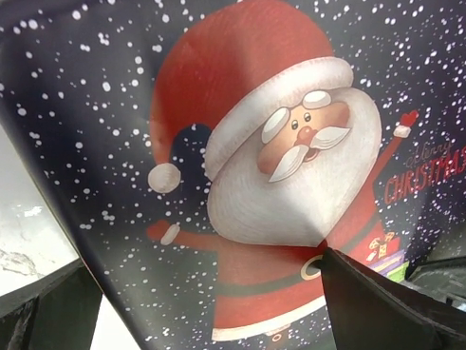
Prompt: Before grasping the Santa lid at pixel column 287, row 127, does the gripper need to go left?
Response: no

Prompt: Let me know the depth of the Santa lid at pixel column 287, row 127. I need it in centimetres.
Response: about 10.5 cm

